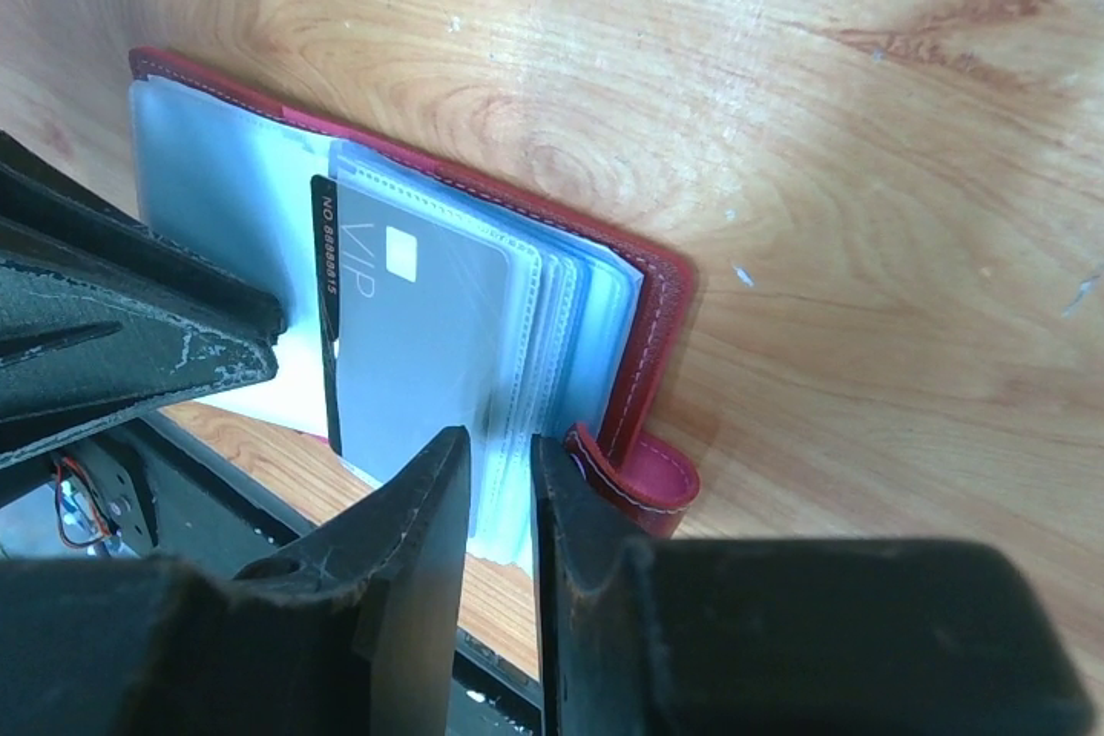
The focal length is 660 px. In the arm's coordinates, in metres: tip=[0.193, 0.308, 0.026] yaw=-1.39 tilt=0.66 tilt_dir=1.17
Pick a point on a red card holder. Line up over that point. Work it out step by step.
Red card holder: at (641, 474)
Going straight down, the gripper lands at: (506, 435)
Gap right in the image ≈ 0.033 m
Gap up in the image ≈ 0.000 m
Image right, in the arm's axes = (cos(yaw), sin(yaw)) = (cos(-1.39), sin(-1.39)) = (0.180, -0.984)
Image up, in the arm's axes = (-sin(yaw), cos(yaw)) = (0.984, 0.180)
Move = gap right × image right + gap up × image up = 0.033 × (0.180, -0.984) + 0.000 × (0.984, 0.180) = (0.006, -0.032) m
Target = tip + move = (0.193, 0.308) + (0.006, -0.032) = (0.199, 0.276) m
Distance to move = √(0.006² + (-0.032)²) = 0.033 m
Lined up before the move (within 0.02 m)? 0.033 ≥ 0.02, so no
